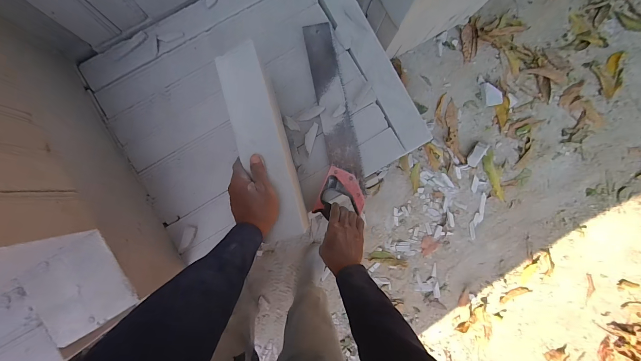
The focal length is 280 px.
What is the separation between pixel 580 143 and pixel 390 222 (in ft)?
3.372

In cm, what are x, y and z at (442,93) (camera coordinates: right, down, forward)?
(56.3, -40.4, 127.6)

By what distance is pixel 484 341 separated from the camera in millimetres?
1285

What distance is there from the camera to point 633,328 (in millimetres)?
1264

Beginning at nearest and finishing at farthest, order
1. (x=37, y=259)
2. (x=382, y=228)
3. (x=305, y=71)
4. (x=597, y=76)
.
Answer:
(x=37, y=259), (x=305, y=71), (x=382, y=228), (x=597, y=76)

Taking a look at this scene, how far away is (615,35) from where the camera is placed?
1477 millimetres

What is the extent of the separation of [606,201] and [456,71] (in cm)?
98.4

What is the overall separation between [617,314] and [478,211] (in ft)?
2.675

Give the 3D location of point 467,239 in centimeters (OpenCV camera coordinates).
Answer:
(68.0, 27.2, 127.1)

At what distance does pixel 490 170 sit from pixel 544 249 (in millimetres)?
476

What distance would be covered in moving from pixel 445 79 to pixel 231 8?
1.003 meters

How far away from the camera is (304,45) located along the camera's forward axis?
0.692m

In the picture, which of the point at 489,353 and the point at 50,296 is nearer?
the point at 50,296

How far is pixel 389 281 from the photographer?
48.97 inches

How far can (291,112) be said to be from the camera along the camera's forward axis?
68.2 centimetres

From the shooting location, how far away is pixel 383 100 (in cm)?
69.4

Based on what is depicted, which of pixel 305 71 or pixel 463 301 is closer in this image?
pixel 305 71

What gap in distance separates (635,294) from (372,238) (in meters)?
1.284

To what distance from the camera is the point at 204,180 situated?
2.183 ft

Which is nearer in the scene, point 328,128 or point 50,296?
point 50,296

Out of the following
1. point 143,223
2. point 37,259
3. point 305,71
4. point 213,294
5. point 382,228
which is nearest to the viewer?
point 213,294

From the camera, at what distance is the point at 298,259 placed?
123.6cm

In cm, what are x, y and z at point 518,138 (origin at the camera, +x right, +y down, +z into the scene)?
(94.8, -20.1, 131.6)
